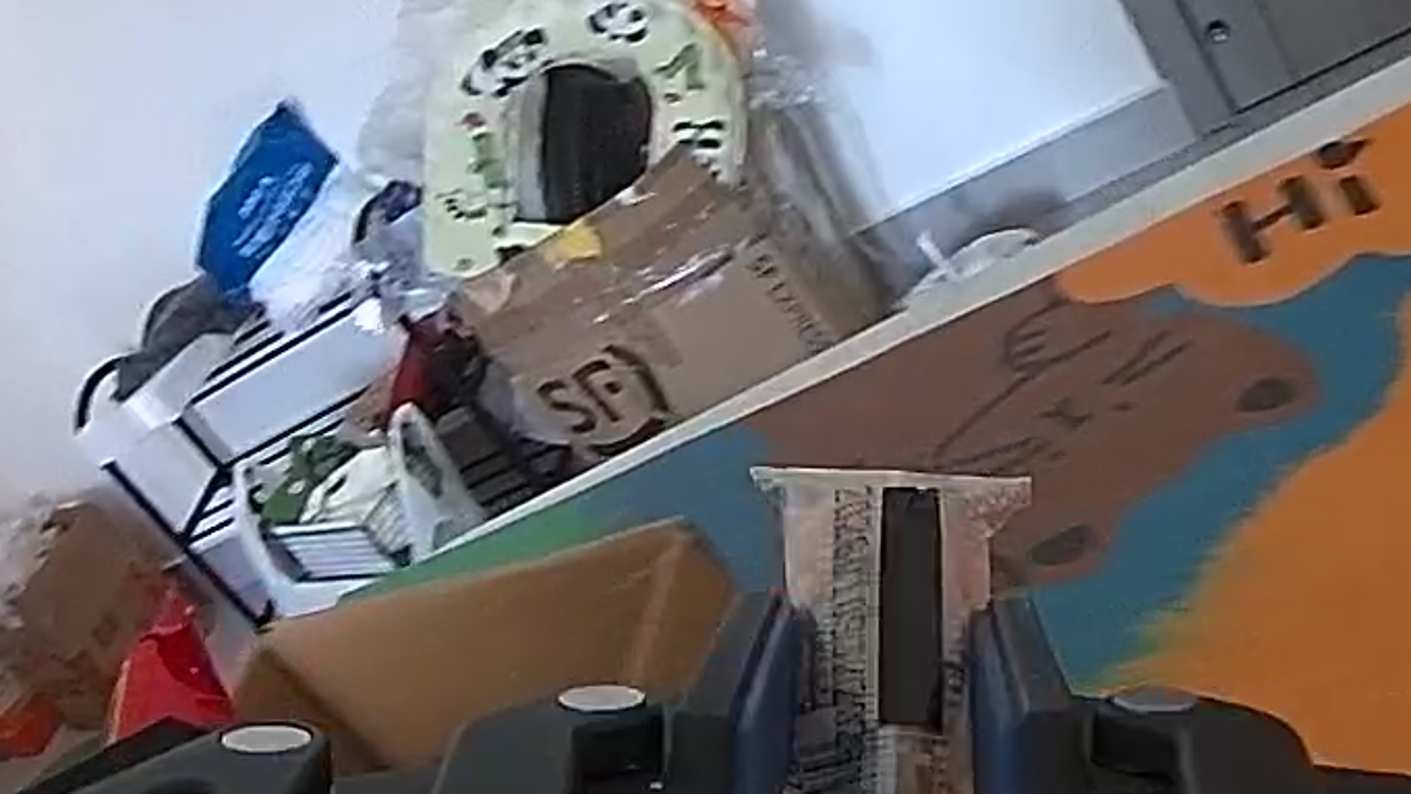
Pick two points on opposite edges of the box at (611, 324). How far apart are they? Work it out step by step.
Actual span: about 41.7 cm
Opposite edges: (504, 382), (805, 220)
Span in pixels = sqrt((805 - 504)^2 + (382 - 220)^2) = 342 px
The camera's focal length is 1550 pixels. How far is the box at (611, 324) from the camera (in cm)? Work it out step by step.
Depth = focal length * actual span / span in pixels = 1550 * 41.7 / 342 = 189.0 cm
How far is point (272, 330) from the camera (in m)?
2.048
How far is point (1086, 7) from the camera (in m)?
1.950
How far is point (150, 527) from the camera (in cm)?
241.2
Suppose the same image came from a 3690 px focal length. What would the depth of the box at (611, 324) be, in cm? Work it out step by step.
Depth = focal length * actual span / span in pixels = 3690 * 41.7 / 342 = 449.9 cm
